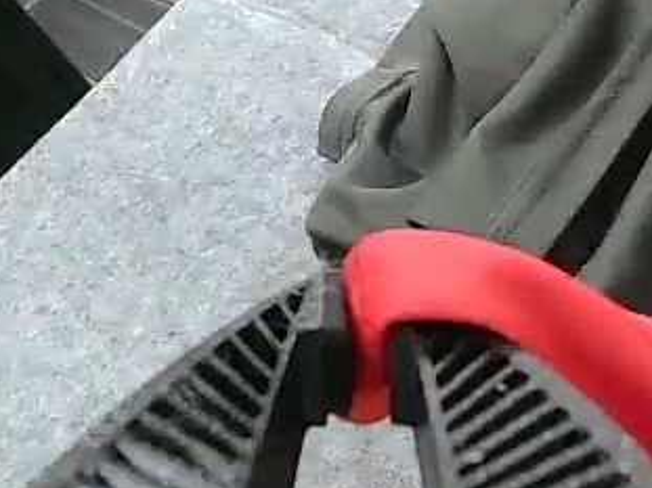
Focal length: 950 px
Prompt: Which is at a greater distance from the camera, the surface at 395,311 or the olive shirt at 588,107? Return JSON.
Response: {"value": "olive shirt at 588,107"}

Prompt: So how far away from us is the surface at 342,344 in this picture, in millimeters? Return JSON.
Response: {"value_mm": 124}

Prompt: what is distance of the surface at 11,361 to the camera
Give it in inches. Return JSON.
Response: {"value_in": 14.4}

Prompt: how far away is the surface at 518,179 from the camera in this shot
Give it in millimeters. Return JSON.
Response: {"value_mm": 272}

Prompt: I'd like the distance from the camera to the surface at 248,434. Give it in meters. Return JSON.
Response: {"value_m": 0.103}

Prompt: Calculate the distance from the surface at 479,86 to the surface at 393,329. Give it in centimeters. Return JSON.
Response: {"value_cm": 19.0}

